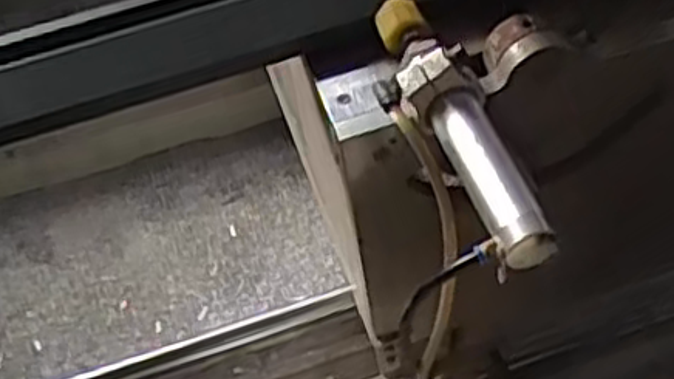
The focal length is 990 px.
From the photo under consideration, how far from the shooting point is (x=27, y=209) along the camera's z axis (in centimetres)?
137.9

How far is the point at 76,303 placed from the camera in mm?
1266

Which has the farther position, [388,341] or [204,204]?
[204,204]

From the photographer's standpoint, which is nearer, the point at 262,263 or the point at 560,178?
the point at 560,178

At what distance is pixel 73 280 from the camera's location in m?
1.280

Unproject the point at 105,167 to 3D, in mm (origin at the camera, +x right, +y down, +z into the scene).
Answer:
(-319, -30, 1388)

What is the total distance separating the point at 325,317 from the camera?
105.4 cm

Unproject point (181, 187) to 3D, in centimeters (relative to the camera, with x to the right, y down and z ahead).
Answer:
(-21.0, -0.2, 135.5)

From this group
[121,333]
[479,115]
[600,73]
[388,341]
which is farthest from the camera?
[121,333]

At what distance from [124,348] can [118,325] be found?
3.2 cm

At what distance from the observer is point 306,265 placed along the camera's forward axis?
4.103ft

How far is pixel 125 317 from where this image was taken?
48.29 inches

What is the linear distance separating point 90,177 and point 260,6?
26.63 inches

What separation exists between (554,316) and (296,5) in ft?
1.630

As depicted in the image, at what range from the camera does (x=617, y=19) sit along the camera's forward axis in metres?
0.751

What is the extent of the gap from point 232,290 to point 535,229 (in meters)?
0.684

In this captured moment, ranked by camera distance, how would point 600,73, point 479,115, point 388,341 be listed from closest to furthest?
1. point 479,115
2. point 600,73
3. point 388,341

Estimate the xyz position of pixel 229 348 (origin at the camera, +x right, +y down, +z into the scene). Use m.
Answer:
(-0.113, 0.167, 1.046)

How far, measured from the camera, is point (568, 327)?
1.106 m

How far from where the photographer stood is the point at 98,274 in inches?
50.56

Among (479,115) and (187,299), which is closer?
(479,115)

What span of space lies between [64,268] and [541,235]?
2.762 ft

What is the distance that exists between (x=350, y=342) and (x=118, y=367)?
0.798ft
